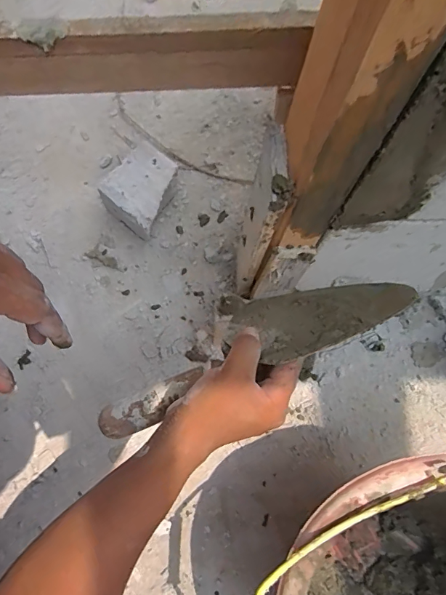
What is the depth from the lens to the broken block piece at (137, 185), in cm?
58.9
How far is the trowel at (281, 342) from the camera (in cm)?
37.0
